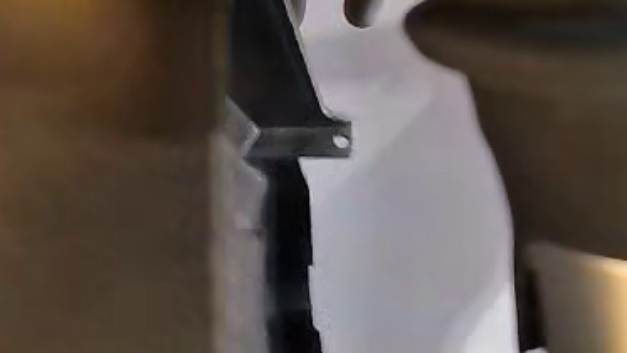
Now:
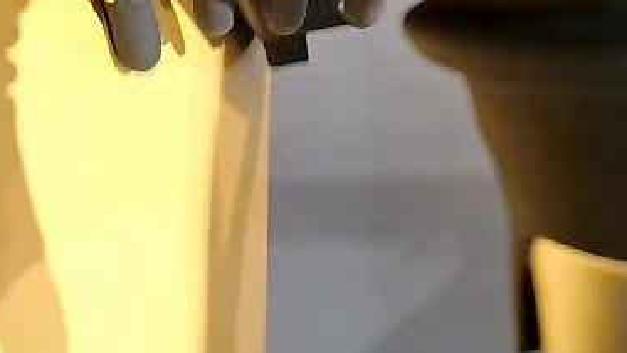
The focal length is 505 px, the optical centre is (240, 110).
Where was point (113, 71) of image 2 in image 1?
out of view
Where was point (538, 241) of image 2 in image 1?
on the gripper
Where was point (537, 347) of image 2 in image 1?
on the gripper
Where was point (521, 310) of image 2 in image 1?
on the gripper
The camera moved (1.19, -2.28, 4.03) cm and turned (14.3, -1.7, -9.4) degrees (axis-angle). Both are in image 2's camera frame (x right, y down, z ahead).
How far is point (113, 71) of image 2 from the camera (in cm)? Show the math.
Match in image 1: out of view, so can't triangulate
Depth by eye ≈ 14.9 cm
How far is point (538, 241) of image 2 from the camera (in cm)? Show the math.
Match in image 1: it moves with the camera, so can't triangulate
Depth by eye ≈ 5.6 cm
